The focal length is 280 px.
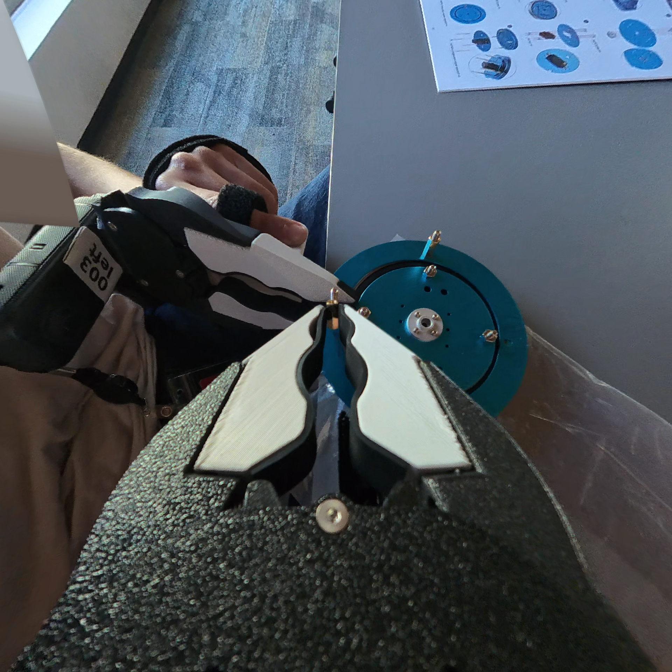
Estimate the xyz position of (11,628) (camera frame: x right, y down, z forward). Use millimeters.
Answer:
(-185, 167, 161)

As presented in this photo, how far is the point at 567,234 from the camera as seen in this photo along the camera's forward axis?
21.2cm

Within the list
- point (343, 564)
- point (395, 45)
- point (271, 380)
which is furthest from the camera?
point (395, 45)

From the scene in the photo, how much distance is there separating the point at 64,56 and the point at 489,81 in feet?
6.387

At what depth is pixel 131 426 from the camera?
9.78 inches

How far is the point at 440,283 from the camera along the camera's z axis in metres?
0.169

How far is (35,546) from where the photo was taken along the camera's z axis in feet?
0.569

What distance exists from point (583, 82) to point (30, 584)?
587 mm

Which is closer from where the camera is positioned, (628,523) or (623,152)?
(628,523)

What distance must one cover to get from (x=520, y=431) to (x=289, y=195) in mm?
1304

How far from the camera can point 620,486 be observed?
0.152m

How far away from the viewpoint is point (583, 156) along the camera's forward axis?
0.781 feet

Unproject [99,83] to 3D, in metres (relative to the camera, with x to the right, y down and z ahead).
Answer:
(-1.191, -1.268, 1.418)

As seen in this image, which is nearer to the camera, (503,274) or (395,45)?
(503,274)

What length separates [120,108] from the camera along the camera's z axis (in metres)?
1.491

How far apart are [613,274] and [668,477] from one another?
0.129 metres

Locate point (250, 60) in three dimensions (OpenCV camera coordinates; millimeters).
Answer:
(-489, -1575, 1611)

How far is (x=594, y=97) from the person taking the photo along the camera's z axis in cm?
26.4

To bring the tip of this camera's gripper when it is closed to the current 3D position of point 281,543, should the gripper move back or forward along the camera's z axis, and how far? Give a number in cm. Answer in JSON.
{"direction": "back", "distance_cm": 10.4}

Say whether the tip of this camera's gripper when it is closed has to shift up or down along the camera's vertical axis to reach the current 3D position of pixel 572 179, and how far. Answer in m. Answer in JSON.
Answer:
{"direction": "up", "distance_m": 0.113}

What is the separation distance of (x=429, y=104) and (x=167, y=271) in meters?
0.281

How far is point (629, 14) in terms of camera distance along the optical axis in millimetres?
302

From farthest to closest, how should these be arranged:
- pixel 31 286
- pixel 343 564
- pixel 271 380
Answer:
pixel 31 286
pixel 271 380
pixel 343 564

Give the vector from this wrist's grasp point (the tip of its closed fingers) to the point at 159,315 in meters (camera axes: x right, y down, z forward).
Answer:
(-0.210, -0.009, 0.185)

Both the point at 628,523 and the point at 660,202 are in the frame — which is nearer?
the point at 628,523

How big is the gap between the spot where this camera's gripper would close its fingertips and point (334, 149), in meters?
0.184

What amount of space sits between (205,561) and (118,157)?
6.212ft
